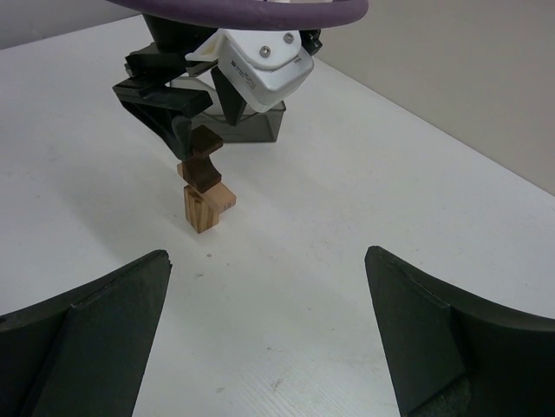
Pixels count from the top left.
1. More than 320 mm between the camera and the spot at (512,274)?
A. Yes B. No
A
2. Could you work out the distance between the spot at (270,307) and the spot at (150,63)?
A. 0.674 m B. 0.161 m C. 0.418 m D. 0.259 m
D
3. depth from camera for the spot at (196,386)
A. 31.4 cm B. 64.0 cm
A
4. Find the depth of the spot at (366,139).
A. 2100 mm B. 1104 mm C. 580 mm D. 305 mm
C
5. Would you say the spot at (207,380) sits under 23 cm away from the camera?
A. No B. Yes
A
